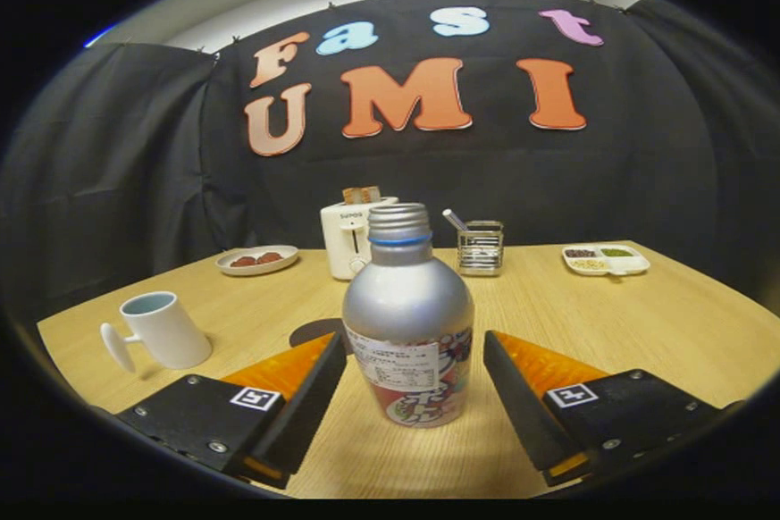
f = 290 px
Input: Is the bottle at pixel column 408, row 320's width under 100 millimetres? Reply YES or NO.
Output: YES
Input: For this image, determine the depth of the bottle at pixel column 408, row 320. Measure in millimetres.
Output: Looks like 139 millimetres.
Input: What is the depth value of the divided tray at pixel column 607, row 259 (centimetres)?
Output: It's 46.9 centimetres away.
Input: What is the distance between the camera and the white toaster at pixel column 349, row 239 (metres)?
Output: About 0.533 metres.
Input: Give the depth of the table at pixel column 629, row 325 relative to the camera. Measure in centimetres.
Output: The camera is 27.5 centimetres from the table at pixel column 629, row 325.
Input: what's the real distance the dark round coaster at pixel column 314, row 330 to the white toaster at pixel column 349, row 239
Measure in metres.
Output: Roughly 0.221 metres in a straight line.
